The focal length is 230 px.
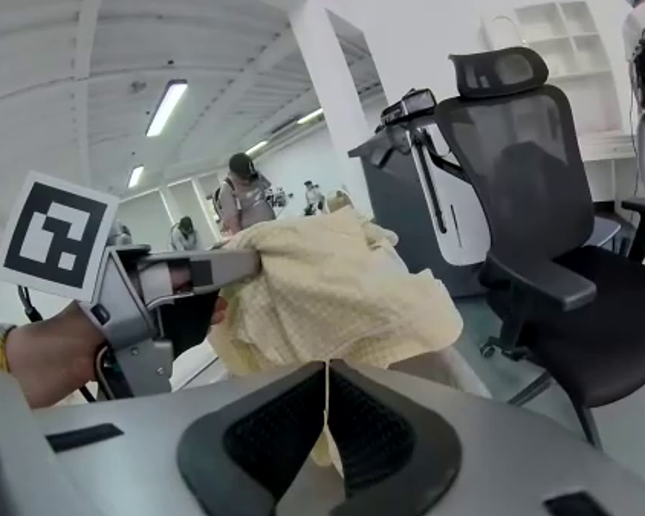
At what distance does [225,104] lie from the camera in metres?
2.73

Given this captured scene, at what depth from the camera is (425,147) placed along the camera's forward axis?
99.0cm

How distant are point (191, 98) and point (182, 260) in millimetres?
3469

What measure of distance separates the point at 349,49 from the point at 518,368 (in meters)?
3.58

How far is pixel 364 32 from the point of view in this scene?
5.851 feet

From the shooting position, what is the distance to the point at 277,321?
0.645 feet

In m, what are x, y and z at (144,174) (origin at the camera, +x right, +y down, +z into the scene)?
(-3.887, -1.768, 4.143)

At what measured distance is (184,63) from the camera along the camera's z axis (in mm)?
1686

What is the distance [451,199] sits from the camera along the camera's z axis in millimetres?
1025

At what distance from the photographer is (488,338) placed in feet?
3.08

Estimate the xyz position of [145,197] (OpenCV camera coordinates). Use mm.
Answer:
(-3971, -1314, 4377)

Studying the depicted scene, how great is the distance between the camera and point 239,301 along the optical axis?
0.21 m

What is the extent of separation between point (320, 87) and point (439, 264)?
5.105 feet

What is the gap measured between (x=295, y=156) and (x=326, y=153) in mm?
899

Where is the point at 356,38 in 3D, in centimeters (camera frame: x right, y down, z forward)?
(37.8, -248.8, 198.2)

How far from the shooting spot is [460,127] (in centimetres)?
52.9

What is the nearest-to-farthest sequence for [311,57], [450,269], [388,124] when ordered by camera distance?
[388,124]
[450,269]
[311,57]

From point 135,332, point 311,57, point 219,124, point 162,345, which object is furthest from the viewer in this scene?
point 219,124

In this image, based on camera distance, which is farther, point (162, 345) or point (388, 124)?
point (388, 124)

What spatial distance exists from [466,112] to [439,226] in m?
0.68

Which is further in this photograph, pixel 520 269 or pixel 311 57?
pixel 311 57

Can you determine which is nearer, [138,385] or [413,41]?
[138,385]

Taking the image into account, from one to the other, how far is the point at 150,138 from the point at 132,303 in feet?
13.85
